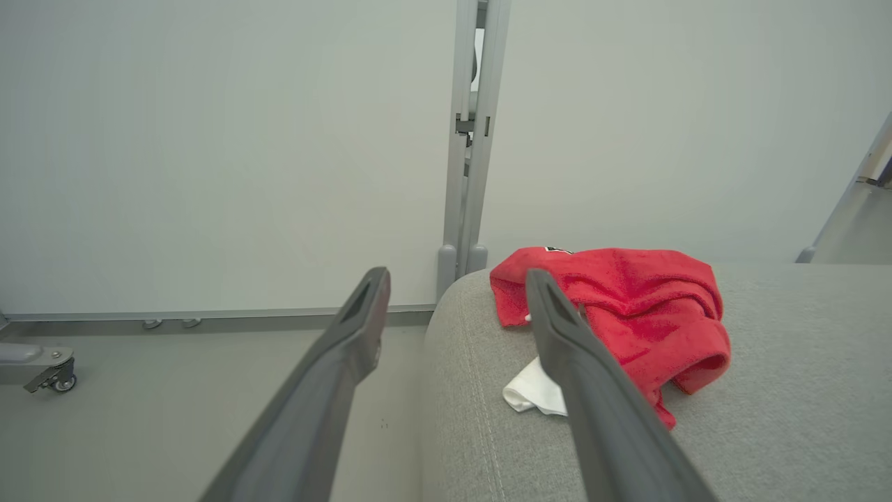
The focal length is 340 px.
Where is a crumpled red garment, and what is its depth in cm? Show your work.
Position in the image: (628, 307)
Edge pixels: (527, 247), (726, 370)
Apparent size = √((726 − 527)² + (370 − 247)²) = 234 px
Real size ≈ 17.2 cm
Depth = focal length × real size ÷ apparent size = 340 × 17.2 ÷ 234 = 25.0 cm
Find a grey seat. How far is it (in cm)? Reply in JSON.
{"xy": [767, 404], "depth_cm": 24.9}
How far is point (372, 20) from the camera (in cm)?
50.7
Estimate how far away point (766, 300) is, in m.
0.378
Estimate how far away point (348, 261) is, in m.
0.694
